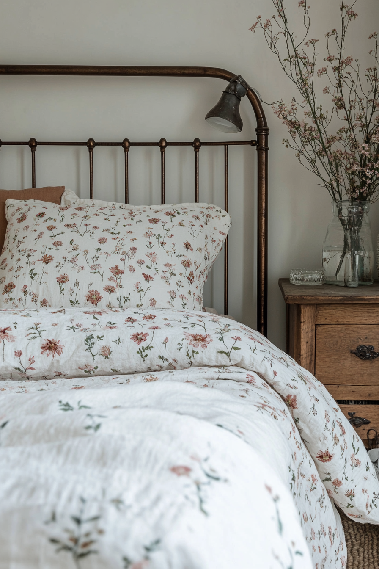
What depth would a depth sensor at the camera report for the clamp-on bed lamp?
A. 5.0 feet
B. 1.7 feet
C. 2.4 feet
D. 3.5 feet
-> A.
What depth would a depth sensor at the camera report for the clear glass vase?
A. 2.1 feet
B. 4.9 feet
C. 7.5 feet
D. 3.2 feet
-> B.
What depth would a depth sensor at the camera report for the small glass dish?
A. 4.9 feet
B. 9.7 feet
-> A.
